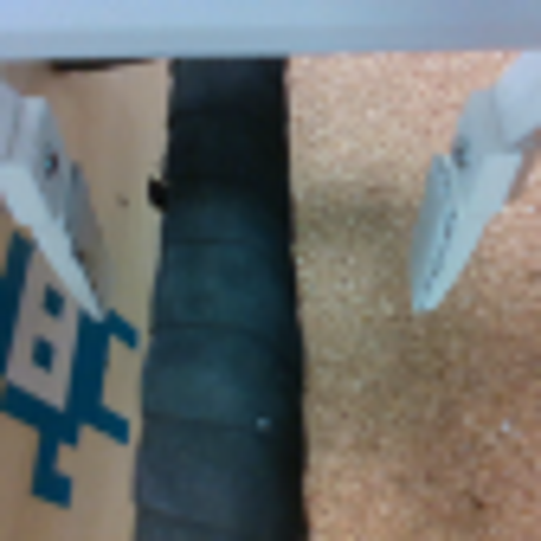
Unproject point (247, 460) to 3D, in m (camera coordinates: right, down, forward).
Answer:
(-0.005, 0.035, 0.126)

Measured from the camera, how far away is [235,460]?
0.412 ft

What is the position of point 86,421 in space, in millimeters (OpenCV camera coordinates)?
(-59, 47, 211)

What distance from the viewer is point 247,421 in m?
0.129

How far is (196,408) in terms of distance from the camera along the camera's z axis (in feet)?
0.434

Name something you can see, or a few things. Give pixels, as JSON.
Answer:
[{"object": "dark strip", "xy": [222, 325]}]

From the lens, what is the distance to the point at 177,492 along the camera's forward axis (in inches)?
4.96

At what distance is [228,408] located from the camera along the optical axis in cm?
13.1

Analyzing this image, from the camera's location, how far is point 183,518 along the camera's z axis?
123mm

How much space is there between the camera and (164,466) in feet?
0.424

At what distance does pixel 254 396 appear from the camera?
5.21 inches
